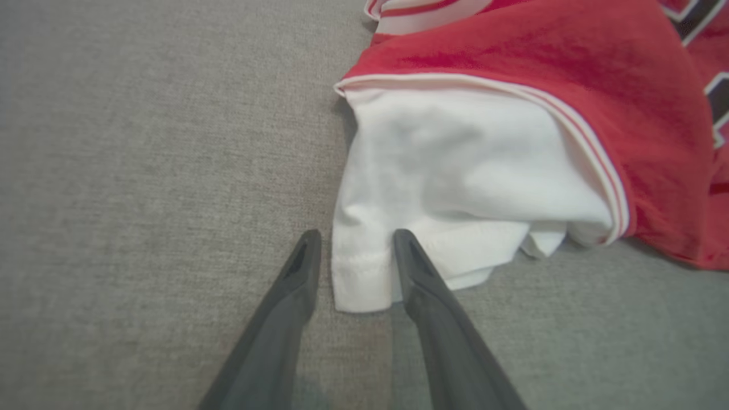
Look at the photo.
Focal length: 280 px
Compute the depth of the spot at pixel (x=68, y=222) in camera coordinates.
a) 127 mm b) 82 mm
b
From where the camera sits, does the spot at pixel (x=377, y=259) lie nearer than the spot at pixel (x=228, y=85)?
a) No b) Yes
b
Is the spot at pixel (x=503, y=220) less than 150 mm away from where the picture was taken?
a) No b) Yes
b
